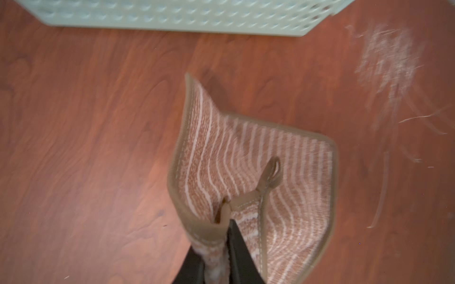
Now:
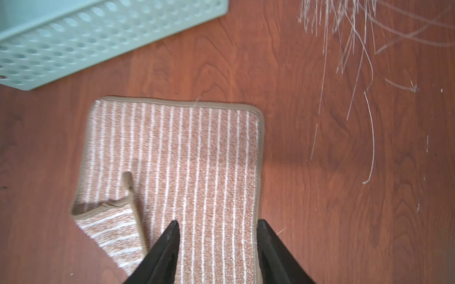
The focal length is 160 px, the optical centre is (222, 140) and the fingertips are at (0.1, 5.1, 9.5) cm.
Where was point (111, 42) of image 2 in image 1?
[191, 16]
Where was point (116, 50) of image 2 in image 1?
[187, 25]
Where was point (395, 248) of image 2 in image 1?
out of view
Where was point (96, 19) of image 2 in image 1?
out of view
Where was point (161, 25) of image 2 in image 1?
[248, 21]
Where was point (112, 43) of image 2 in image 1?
[190, 18]
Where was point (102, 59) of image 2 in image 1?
[165, 28]
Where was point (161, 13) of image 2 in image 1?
[260, 12]
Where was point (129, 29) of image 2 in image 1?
[219, 12]
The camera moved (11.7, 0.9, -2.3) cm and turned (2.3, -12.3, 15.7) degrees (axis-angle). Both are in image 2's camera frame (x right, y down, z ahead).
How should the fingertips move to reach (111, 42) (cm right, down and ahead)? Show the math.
In image 1: (191, 16)
Lens distortion: small
With the camera's turn undone = (191, 16) rotated by (-2.3, 12.3, -15.7) degrees = (196, 38)
Parallax in x = 196 - 111 = 85 px
Pixels from centre = 196 - 222 = -26 px
Depth = (focal length × move right - pixels from centre × move ahead) / parallax = (160 × 11.7 - (-26) × (-2.3)) / 85 = (1872 - 59.8) / 85 = 1812.2 / 85 = 21.3 cm
Right of the camera ≈ -14.7 cm
Down from the camera ≈ -12.3 cm
From the fingertips = (right, down, depth) - fingertips = (-14.7, -12.3, 21.3) - (0.1, 5.1, 9.5) = (-14.8, -17.4, 11.8) cm
If I closed now, would that point be between the fingertips? no
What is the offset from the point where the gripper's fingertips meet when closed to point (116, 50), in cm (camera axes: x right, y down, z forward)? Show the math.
In image 1: (187, 25)
Lens distortion: small
With the camera's turn undone = (187, 25) rotated by (-2.3, 12.3, -15.7) degrees = (195, 47)
Parallax in x = 195 - 116 = 79 px
Pixels from centre = 195 - 222 = -27 px
Depth = (focal length × move right - pixels from centre × move ahead) / parallax = (160 × 11.7 - (-27) × (-2.3)) / 79 = (1872 - 62.1) / 79 = 1809.9 / 79 = 22.9 cm
Right of the camera ≈ -15.2 cm
Down from the camera ≈ -12.1 cm
From the fingertips = (right, down, depth) - fingertips = (-15.2, -12.1, 22.9) - (0.1, 5.1, 9.5) = (-15.3, -17.2, 13.4) cm
If I closed now, would that point be between the fingertips? no
